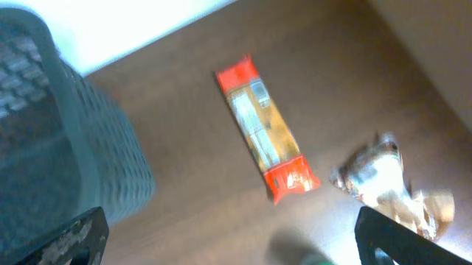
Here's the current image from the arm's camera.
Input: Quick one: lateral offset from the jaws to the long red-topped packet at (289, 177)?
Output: right by 10.3 cm
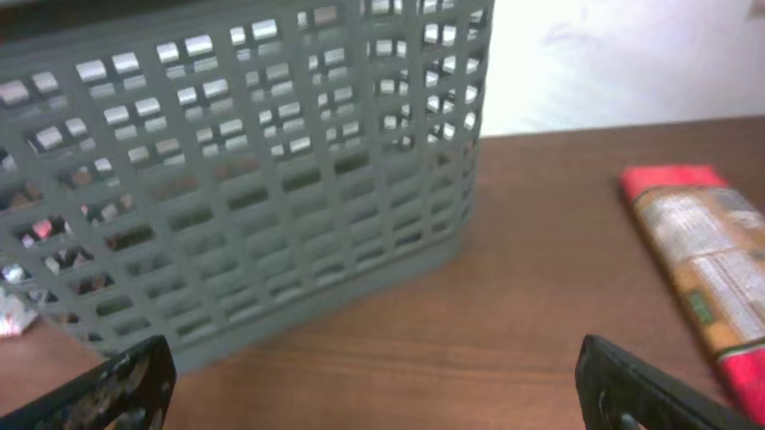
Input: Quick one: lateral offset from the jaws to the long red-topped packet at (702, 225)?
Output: right by 27.0 cm
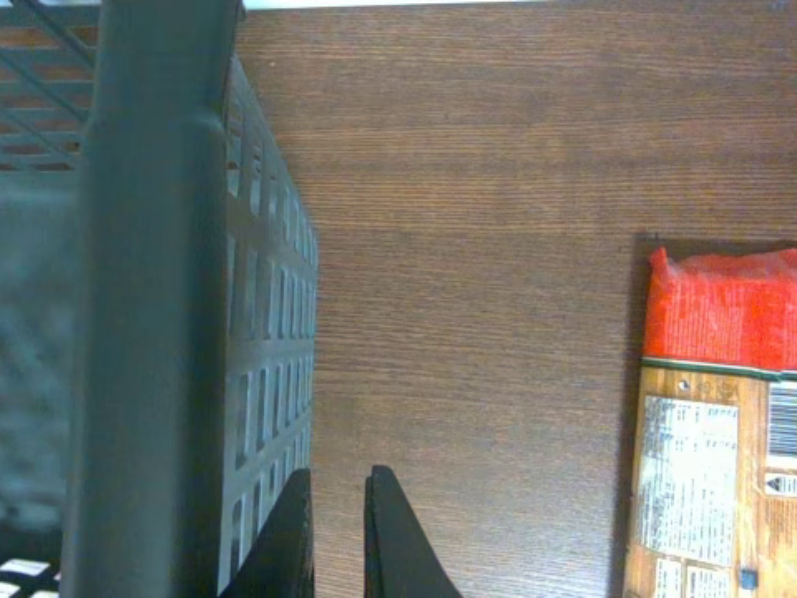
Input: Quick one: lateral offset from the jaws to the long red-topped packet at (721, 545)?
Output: right by 18.8 cm
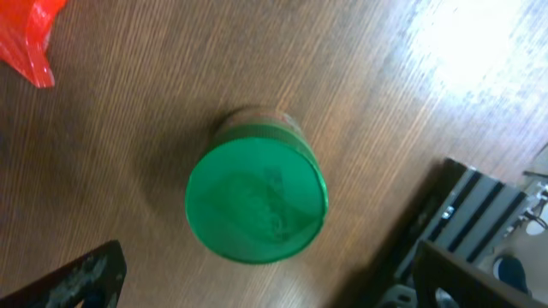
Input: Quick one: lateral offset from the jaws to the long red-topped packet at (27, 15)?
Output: left by 13.8 cm
